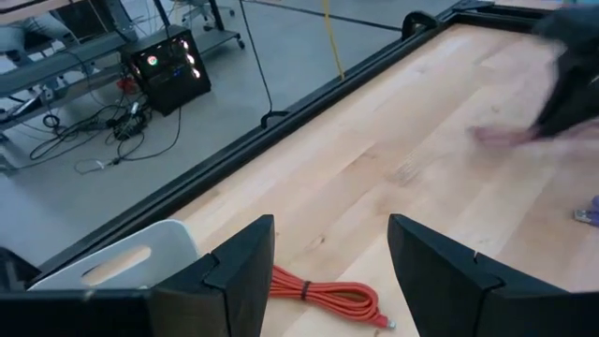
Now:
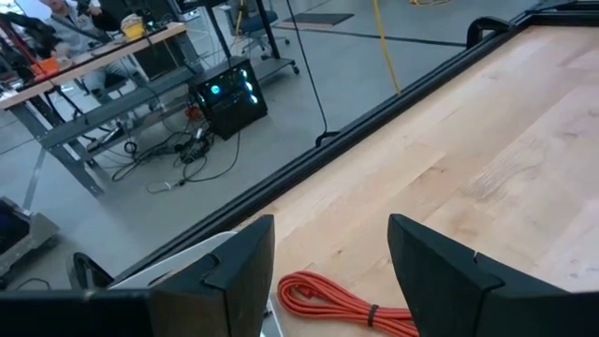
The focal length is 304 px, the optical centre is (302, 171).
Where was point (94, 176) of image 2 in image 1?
[6, 153]
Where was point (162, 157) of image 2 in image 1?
[92, 133]
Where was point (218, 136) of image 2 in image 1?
[157, 111]
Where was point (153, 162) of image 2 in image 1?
[80, 138]
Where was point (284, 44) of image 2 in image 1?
[228, 15]
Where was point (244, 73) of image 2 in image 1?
[185, 44]
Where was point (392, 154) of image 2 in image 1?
[329, 141]
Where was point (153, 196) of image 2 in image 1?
[83, 176]
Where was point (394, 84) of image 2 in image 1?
[337, 65]
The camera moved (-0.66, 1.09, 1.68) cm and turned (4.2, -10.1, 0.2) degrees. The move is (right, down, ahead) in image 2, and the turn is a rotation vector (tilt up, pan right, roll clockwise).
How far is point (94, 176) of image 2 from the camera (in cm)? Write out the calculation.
Same point in image 1: (6, 153)
Lens distortion: small
Corrected for the turn = (6, 153) rotated by (-4.2, 10.1, -0.2) degrees = (96, 177)
Parallax in x = 96 − 94 = 2 px, too small to triangulate
Depth by eye ≈ 273.3 cm
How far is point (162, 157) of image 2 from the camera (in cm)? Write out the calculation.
Same point in image 1: (92, 133)
Lens distortion: small
Corrected for the turn = (92, 133) rotated by (-4.2, 10.1, -0.2) degrees = (164, 159)
Parallax in x = 164 − 162 = 2 px, too small to triangulate
Depth by eye ≈ 262.4 cm
